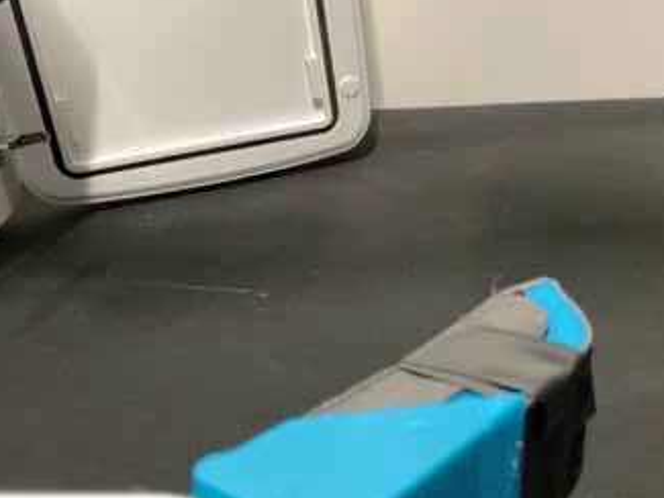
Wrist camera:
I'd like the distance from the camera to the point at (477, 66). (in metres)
0.817
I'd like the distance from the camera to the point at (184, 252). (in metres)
0.610
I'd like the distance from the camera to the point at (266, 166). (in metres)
0.722
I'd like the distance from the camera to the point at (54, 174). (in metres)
0.705
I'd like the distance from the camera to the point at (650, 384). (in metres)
0.398
